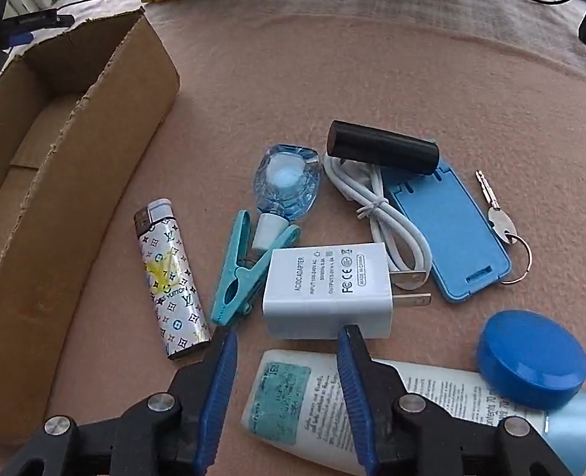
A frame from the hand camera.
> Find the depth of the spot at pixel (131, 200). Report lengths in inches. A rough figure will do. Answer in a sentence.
The distance from the camera to the spot at pixel (131, 200) is 8 in.
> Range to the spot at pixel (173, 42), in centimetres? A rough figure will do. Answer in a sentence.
The camera is separated from the spot at pixel (173, 42) by 26 cm.
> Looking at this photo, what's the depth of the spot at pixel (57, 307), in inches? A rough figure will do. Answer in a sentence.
Along the camera's viewing axis, the spot at pixel (57, 307) is 6 in out.
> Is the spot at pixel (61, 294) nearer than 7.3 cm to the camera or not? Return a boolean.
False
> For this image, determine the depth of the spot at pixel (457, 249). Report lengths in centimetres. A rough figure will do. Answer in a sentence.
The spot at pixel (457, 249) sits 15 cm from the camera.
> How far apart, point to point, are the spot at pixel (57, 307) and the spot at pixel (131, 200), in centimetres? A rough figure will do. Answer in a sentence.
The distance separating the spot at pixel (57, 307) and the spot at pixel (131, 200) is roughly 8 cm.
